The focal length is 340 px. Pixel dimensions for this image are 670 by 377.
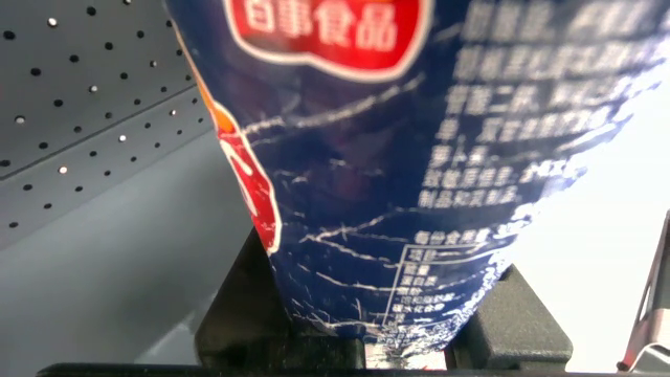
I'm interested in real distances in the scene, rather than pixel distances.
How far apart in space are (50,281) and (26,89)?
0.13m

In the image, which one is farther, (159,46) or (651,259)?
(651,259)

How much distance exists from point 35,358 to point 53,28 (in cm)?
21.1

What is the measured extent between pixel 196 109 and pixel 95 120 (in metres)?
0.09

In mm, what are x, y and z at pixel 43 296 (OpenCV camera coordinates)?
(-203, 72, 237)

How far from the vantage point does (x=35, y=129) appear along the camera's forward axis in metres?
0.24

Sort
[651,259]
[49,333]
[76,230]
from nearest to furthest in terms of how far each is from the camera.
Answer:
1. [49,333]
2. [76,230]
3. [651,259]

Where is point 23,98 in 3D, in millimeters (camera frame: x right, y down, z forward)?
(-209, -64, 229)

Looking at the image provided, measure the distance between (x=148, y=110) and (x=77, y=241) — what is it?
0.400ft

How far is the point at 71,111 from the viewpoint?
25.5 cm

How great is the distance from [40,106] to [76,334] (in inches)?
6.27

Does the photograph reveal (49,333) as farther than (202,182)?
No

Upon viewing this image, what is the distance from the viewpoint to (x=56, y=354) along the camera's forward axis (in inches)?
8.51

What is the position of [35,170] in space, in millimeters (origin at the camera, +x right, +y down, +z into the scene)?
(-226, -17, 256)

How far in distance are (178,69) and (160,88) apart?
0.02 m

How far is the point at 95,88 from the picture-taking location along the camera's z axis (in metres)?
0.26

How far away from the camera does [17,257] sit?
25.5 centimetres

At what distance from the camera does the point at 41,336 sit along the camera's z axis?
221 millimetres

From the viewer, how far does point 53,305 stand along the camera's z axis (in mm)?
234

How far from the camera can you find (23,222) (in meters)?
0.27

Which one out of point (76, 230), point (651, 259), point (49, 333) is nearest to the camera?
point (49, 333)

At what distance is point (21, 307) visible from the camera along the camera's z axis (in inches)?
9.11
